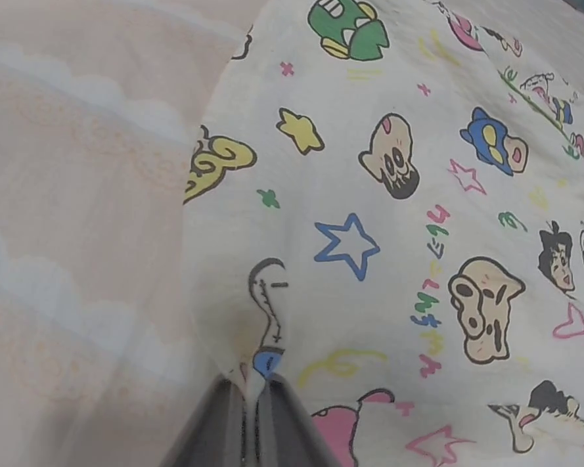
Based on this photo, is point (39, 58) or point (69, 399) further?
point (39, 58)

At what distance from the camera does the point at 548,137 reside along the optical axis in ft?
0.642

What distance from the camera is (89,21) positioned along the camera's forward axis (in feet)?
0.432

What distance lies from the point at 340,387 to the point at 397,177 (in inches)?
3.47

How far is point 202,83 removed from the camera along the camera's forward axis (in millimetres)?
139

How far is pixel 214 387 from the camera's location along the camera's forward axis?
0.084m

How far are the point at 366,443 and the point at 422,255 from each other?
72 mm

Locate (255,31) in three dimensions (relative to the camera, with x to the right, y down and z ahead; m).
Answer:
(-0.015, -0.092, 0.138)

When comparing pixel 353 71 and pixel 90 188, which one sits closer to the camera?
pixel 90 188

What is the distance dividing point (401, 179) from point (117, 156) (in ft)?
0.380

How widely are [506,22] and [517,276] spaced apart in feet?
1.415

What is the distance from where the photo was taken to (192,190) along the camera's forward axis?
0.107m

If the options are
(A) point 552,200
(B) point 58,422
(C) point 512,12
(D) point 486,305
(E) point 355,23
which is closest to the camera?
(B) point 58,422

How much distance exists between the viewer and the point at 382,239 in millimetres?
128

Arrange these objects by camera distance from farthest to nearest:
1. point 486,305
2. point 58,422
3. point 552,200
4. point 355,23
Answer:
point 552,200, point 355,23, point 486,305, point 58,422

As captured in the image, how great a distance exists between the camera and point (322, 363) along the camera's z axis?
103 millimetres

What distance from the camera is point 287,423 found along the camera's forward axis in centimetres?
7.2

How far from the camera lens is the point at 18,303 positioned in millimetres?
80

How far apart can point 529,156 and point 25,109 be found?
0.281 meters

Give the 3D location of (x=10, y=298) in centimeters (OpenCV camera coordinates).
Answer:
(-8.1, 2.1, 7.9)

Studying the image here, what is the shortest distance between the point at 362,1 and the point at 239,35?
7.0 cm

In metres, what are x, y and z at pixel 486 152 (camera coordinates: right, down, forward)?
(0.116, -0.045, 0.186)

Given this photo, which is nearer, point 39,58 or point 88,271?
point 88,271
